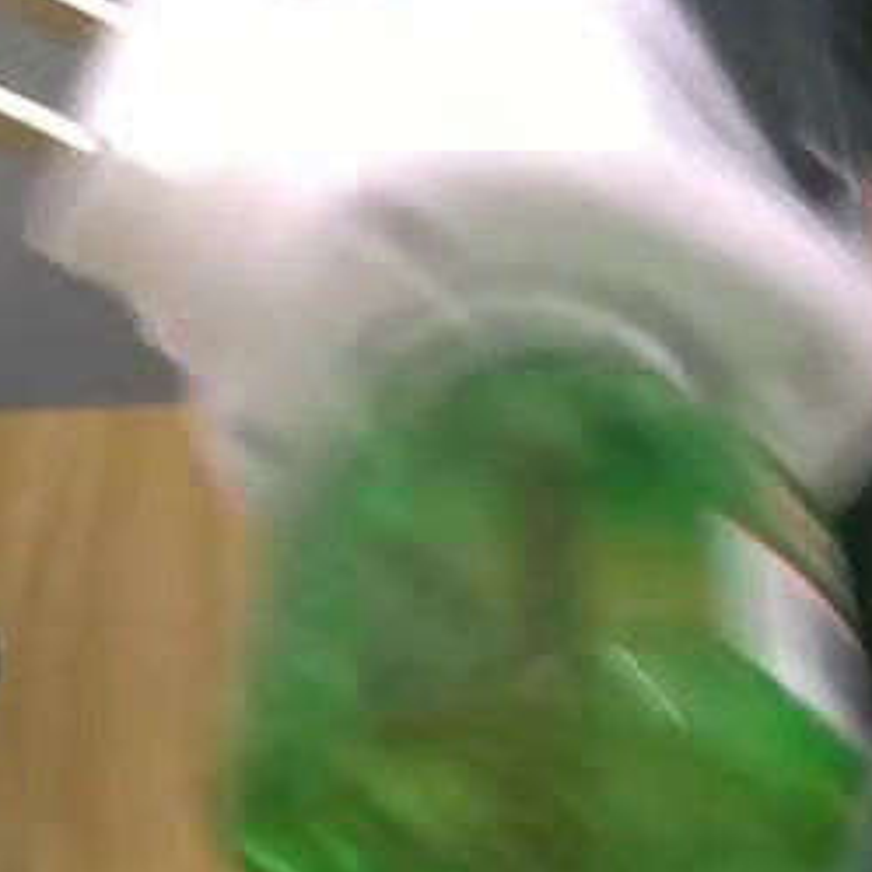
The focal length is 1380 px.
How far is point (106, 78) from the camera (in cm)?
10.2
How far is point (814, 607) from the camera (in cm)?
8.6
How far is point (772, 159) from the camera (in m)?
0.101
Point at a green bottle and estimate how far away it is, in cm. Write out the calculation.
Pixel: (572, 772)
Opposite edges: (253, 648), (861, 684)
Apparent size = √((861 − 253)² + (684 − 648)²) = 609 px
True size ≈ 3.8 cm
Depth = focal length × true size / apparent size = 1380 × 3.8 / 609 = 8.6 cm
